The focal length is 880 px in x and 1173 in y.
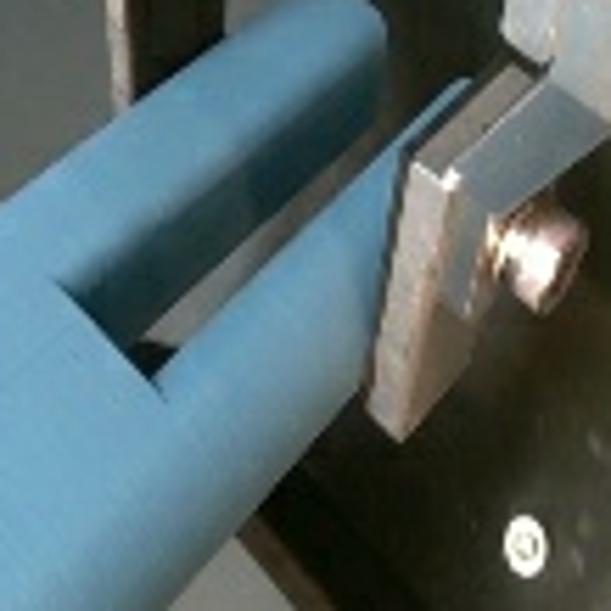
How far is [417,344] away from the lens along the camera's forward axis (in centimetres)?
13.1

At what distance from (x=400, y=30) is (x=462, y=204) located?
0.114m

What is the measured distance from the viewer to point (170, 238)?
0.145 m

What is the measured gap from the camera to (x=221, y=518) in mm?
123

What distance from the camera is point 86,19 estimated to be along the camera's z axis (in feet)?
0.975

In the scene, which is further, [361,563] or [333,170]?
[333,170]

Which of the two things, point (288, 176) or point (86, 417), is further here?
point (288, 176)

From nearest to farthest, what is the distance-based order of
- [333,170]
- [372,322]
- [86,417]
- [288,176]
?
[86,417], [372,322], [288,176], [333,170]

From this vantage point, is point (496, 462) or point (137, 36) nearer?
point (137, 36)

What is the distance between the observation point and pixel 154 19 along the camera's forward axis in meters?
0.158

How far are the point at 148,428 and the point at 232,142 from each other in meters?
0.049

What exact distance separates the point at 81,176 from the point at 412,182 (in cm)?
5.4

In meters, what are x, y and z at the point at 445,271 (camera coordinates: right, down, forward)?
(0.019, -0.003, 0.124)

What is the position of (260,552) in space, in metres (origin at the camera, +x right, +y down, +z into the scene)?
(-0.010, 0.040, 0.187)

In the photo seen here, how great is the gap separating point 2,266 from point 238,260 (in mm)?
136

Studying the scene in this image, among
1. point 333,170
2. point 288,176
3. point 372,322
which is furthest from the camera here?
point 333,170

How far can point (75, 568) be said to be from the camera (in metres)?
0.104

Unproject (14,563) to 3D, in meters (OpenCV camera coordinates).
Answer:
(-0.035, 0.023, 0.101)

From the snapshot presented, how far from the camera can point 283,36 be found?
0.167 m

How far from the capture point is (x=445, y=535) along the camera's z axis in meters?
0.222

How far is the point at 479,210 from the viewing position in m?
0.117

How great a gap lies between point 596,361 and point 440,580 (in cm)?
5.5

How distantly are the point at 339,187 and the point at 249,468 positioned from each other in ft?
0.414
